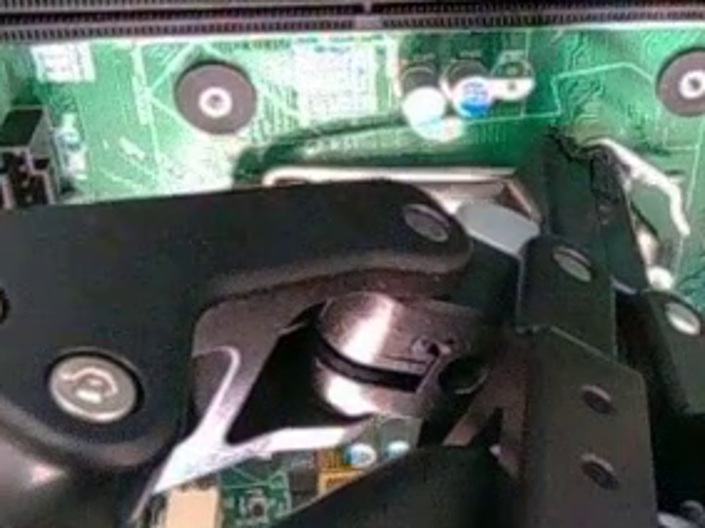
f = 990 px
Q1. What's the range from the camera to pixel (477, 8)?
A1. 5.5 inches

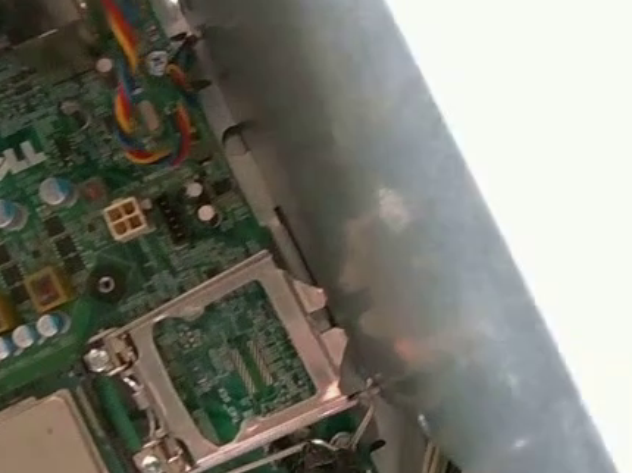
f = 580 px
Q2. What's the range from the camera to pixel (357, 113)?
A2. 2.5 inches

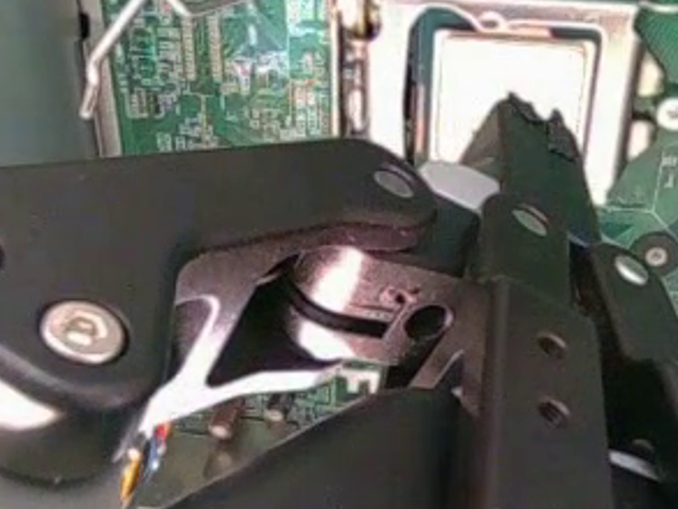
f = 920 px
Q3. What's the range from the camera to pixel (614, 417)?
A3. 4.1 inches

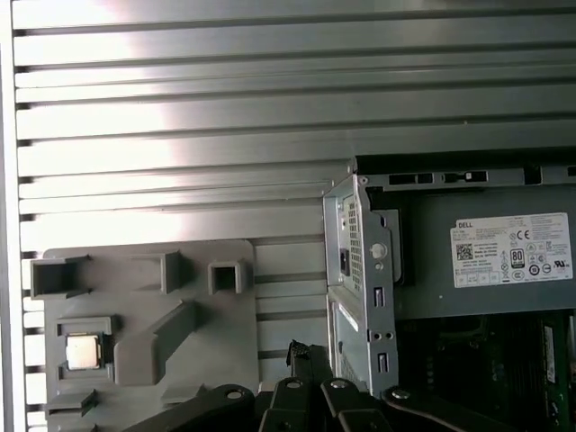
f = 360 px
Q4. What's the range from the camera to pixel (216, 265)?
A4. 13.1 inches

